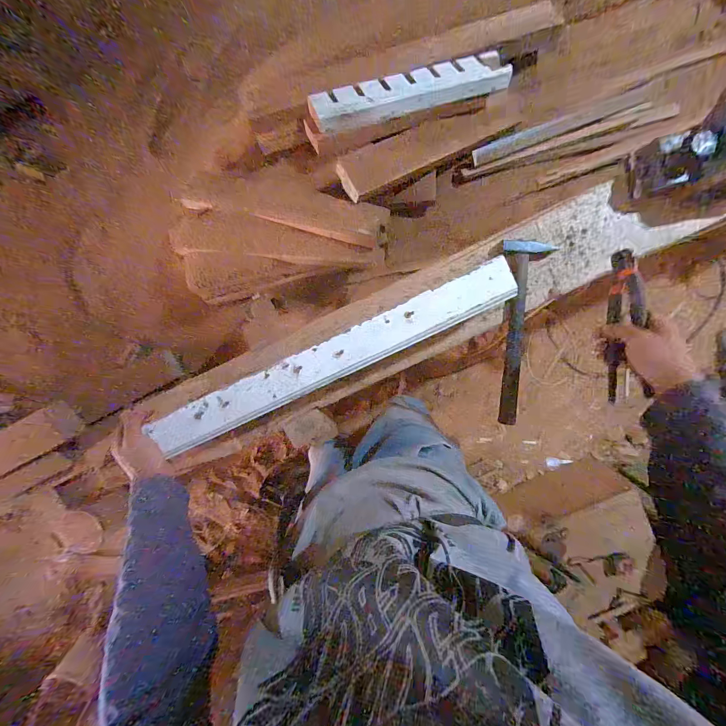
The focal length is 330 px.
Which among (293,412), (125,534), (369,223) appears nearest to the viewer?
(125,534)

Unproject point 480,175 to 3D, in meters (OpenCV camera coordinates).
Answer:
(0.383, -0.611, 1.073)

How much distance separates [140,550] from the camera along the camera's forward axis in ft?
1.393

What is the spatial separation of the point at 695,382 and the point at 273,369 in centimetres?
49.4

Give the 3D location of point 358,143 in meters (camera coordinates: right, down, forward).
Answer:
(-0.012, -0.633, 0.948)

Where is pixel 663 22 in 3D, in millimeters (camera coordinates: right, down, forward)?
(1007, -1144, 1102)

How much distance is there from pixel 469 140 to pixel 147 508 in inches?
47.51

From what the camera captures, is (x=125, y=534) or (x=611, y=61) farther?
(x=611, y=61)

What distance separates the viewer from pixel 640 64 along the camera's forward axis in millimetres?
1168

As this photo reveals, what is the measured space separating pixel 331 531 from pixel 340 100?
1.027 meters

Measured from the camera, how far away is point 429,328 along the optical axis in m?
0.459

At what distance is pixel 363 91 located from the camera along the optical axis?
892 mm

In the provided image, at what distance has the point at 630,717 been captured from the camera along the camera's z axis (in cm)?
16.1

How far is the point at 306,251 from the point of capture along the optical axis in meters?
1.019

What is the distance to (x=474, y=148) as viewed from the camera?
3.339 feet

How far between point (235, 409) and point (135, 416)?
15.5 centimetres

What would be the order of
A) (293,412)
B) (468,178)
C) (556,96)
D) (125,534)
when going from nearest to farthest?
(125,534) < (293,412) < (468,178) < (556,96)

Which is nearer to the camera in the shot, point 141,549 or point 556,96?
point 141,549

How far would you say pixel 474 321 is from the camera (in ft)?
1.857

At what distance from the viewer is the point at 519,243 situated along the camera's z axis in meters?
0.525

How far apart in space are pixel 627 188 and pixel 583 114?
977 millimetres

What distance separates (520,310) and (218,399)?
49.1 centimetres

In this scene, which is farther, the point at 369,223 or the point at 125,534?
the point at 369,223
